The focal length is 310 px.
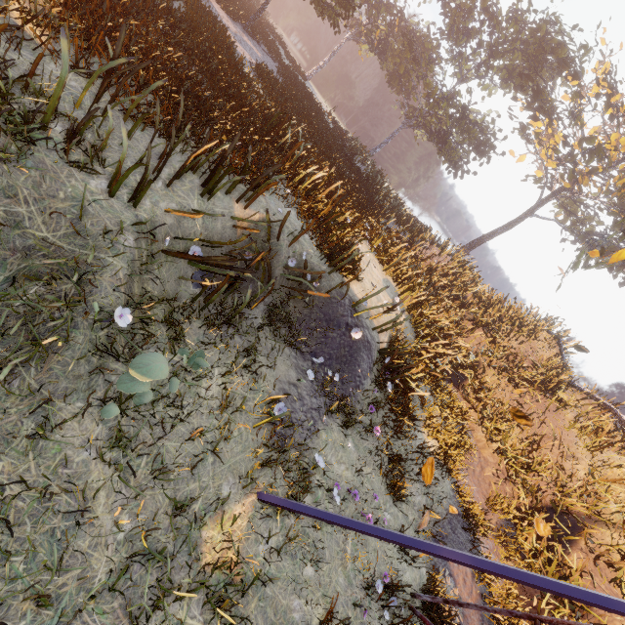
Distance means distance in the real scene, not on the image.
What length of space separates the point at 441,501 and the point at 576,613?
5922mm

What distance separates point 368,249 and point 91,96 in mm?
9660

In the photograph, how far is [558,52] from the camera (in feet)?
82.6

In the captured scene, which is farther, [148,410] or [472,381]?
[472,381]

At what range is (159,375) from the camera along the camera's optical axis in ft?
9.01

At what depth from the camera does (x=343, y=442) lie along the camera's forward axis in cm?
658

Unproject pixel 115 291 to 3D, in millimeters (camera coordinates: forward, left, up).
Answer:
(3410, 2147, 229)

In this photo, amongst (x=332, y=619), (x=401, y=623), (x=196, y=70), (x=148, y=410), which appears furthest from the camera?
(x=196, y=70)

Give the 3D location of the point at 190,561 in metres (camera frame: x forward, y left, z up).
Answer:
(3.46, 1.35, -2.76)

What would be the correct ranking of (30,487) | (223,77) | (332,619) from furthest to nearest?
1. (223,77)
2. (332,619)
3. (30,487)

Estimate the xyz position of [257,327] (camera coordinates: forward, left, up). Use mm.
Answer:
(6367, 1124, -308)

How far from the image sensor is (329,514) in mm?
4039

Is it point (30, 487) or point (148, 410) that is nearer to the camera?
point (30, 487)

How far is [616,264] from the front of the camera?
31906mm

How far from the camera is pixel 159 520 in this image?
3.44 meters

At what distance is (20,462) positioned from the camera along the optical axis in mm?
2900

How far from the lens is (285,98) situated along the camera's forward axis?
1371 centimetres

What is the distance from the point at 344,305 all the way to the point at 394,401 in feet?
10.4

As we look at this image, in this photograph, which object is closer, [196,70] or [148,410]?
[148,410]

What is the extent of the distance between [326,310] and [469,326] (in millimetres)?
11002

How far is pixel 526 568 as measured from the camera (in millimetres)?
9594

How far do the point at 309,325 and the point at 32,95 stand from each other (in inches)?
231

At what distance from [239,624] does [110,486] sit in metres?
2.12
